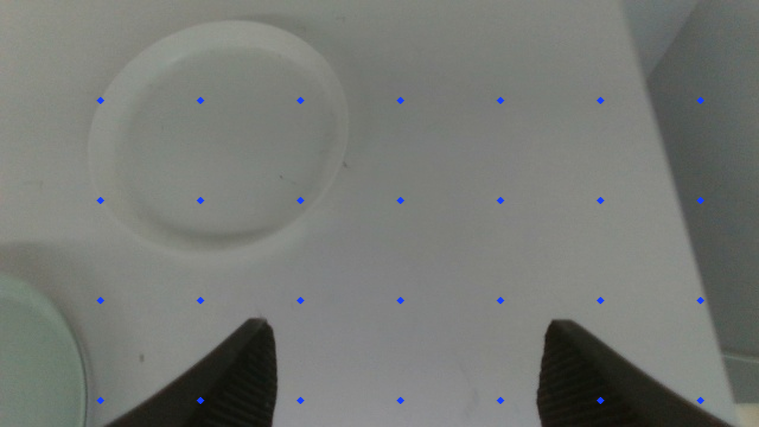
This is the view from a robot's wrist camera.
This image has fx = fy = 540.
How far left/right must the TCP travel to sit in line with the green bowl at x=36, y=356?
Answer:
Left 23.9 centimeters
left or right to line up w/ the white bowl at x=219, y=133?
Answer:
Left
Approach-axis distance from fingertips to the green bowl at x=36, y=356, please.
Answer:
Approx. 20.6 centimeters
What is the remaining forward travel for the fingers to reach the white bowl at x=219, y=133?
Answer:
Approx. 30.1 centimeters
